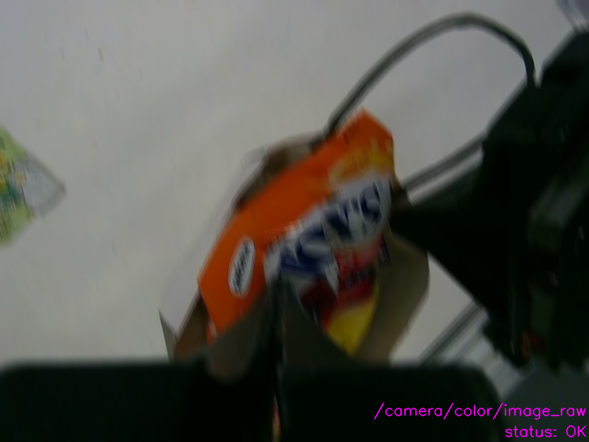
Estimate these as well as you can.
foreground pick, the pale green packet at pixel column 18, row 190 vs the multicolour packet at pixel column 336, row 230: The multicolour packet
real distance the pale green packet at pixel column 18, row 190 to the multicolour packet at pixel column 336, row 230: 33.6 cm
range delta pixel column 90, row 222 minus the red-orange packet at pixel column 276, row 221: 20.0 cm
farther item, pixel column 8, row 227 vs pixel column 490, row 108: Pixel column 490, row 108
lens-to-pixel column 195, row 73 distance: 36.2 cm
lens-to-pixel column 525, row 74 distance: 41.2 cm
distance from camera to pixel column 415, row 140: 39.6 cm
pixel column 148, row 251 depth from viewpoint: 36.0 cm
